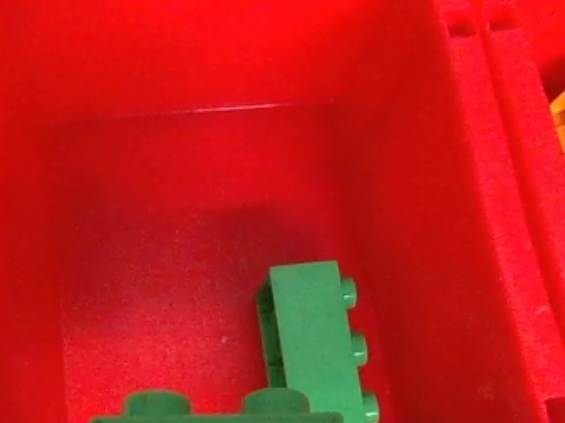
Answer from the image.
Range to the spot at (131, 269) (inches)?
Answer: approx. 7.9 in
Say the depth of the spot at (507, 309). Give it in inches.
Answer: approx. 5.4 in
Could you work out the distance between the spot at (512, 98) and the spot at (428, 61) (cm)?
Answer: approx. 2.2 cm
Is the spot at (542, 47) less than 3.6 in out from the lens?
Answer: no
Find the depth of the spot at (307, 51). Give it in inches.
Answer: approx. 7.8 in
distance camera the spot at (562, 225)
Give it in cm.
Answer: approx. 14.4 cm
